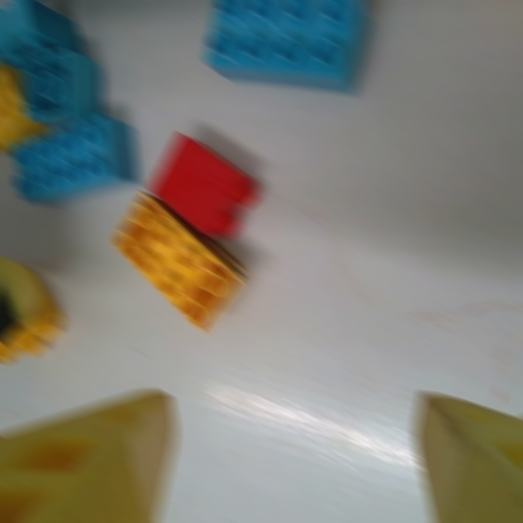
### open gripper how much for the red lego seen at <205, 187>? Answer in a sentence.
My estimate is 1.6 inches.

